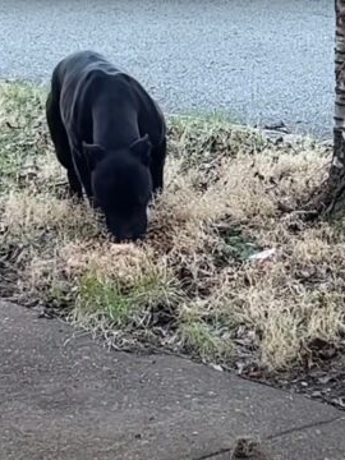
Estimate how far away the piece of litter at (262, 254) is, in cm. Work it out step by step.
Edge pixels: (248, 259), (276, 250)
Actual size ≈ 12.4 cm
Size in the image = √((276 − 248)² + (259 − 250)²) = 29 px
Focal length ≈ 1220 px
Distance = focal length × actual size ÷ size in the image = 1220 × 12.4 ÷ 29 = 521.7 cm
